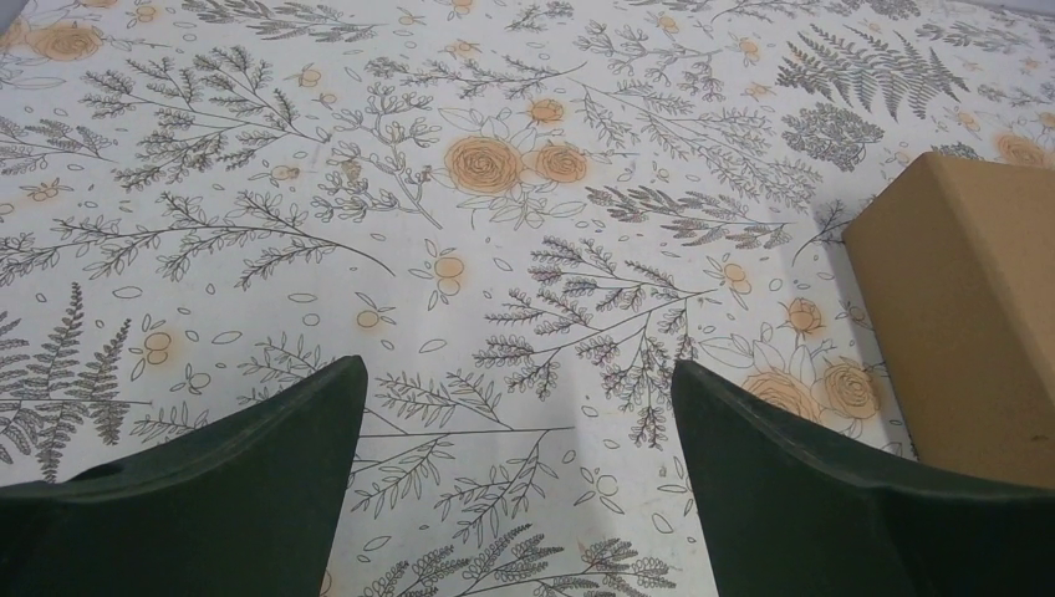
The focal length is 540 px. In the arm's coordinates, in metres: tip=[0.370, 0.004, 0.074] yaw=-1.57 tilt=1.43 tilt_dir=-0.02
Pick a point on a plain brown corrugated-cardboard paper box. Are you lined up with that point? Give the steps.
Plain brown corrugated-cardboard paper box: pixel (951, 239)
Where the gripper would land, going straight down: (497, 443)
Error right in the image ≈ 0.182 m
Error up in the image ≈ 0.079 m
Image right, in the arm's axes = (cos(yaw), sin(yaw)) = (cos(-1.57), sin(-1.57)) = (0.001, -1.000)
Image up, in the arm's axes = (-sin(yaw), cos(yaw)) = (1.000, 0.001)
Move = error right · image right + error up · image up = 0.182 · (0.001, -1.000) + 0.079 · (1.000, 0.001) = (0.079, -0.182) m
Goal = tip + move = (0.370, 0.004) + (0.079, -0.182) = (0.449, -0.178) m
Distance to move = √(0.079² + (-0.182)²) = 0.198 m
Lined up (within 0.02 m)? 0.198 ≥ 0.02, so no
